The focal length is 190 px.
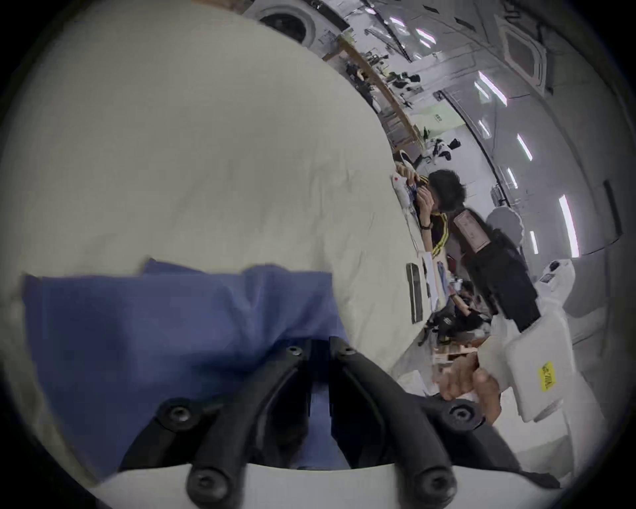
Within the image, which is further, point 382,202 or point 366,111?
point 366,111

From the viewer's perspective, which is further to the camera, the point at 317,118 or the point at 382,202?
the point at 382,202

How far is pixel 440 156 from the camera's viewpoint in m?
2.956

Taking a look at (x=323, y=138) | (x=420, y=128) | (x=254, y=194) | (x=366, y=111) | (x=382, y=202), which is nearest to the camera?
(x=254, y=194)

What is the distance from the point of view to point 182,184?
0.403 feet

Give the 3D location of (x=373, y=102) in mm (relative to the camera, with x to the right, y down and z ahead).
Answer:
(1181, -3245, 3057)

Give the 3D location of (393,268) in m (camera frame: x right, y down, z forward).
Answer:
(0.163, 0.030, 0.390)

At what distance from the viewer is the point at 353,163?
38.3cm

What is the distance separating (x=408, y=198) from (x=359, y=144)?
0.255 meters

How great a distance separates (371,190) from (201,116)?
0.365m

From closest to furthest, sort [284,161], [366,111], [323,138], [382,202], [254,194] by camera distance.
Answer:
[254,194] < [284,161] < [323,138] < [382,202] < [366,111]

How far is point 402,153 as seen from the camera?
3.357 m

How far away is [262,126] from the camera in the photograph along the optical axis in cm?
20.5

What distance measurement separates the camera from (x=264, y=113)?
0.213 meters

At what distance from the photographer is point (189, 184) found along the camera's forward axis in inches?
5.04

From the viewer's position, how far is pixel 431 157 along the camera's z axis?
3.084 m

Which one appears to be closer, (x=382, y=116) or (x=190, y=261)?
(x=190, y=261)

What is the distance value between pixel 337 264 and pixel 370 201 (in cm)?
20.8

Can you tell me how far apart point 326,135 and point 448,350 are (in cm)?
414.1

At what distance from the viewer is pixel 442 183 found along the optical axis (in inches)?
28.32

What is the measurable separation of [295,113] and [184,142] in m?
0.218

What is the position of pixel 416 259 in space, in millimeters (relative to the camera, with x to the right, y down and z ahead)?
(312, 14, 549)

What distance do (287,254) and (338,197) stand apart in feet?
0.490
